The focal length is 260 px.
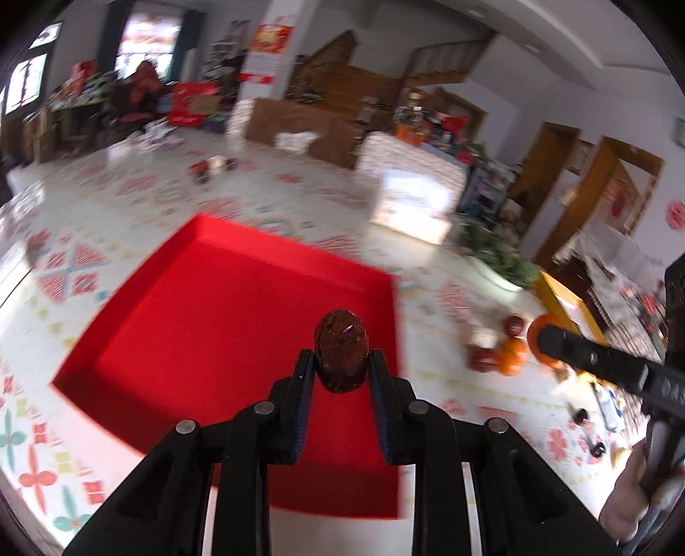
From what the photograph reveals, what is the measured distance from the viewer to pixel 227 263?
25.9 cm

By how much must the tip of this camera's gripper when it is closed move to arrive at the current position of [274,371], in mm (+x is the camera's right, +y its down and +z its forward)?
(-52, 29, 61)

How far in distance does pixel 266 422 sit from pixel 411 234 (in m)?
0.44

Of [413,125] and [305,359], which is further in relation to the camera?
[413,125]

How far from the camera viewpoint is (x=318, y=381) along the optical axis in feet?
0.65

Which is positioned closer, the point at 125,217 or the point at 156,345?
the point at 156,345

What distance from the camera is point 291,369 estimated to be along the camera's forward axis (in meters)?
0.20

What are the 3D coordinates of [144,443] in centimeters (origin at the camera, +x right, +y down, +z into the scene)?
(-12.6, 10.0, 11.1)

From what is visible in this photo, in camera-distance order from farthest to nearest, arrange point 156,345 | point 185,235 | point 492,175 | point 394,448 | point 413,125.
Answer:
1. point 492,175
2. point 413,125
3. point 185,235
4. point 156,345
5. point 394,448

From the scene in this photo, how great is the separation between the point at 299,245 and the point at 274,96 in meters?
2.65

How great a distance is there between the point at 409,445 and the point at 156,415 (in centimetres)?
16.2

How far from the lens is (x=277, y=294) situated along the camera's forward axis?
25.2 centimetres

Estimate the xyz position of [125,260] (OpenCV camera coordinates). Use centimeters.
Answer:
(-23.4, -3.1, 21.3)

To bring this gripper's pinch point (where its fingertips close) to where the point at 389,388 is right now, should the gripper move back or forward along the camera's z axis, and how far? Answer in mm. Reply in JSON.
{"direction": "back", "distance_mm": 42}

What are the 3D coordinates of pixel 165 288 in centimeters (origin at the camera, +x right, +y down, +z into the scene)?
(-16.5, 0.0, 20.7)

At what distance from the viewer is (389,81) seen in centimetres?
329.9

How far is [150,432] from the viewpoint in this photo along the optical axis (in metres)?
0.12

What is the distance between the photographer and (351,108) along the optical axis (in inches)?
120.84

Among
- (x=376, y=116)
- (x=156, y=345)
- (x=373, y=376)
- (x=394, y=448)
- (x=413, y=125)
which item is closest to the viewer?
(x=394, y=448)

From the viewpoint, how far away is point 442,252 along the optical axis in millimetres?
472

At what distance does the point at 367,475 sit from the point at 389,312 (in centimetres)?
15.5

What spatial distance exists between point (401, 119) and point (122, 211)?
2.81 meters

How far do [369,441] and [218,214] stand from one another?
33.0cm

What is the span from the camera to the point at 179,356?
16.8cm

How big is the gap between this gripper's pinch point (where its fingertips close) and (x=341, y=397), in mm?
81

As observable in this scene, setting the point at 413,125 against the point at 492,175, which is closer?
the point at 413,125

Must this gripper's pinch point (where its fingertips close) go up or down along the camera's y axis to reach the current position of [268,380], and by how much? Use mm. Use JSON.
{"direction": "down", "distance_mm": 34}
